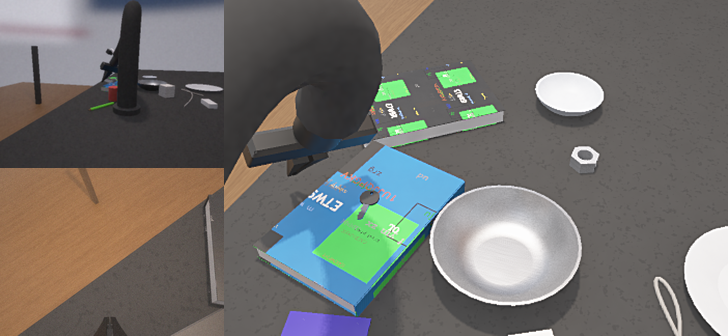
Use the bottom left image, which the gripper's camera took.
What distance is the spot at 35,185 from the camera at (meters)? The camera is 2.086 meters from the spot at 35,185.
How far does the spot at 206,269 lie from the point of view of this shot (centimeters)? The camera is 17.2 centimeters from the spot at 206,269.
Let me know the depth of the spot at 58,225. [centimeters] About 161.0 centimeters.
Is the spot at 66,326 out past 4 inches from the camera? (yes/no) yes
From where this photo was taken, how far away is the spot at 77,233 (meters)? The spot at 77,233 sits about 1.502 meters away.
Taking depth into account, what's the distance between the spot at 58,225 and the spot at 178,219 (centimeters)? roughly 156.9 centimeters
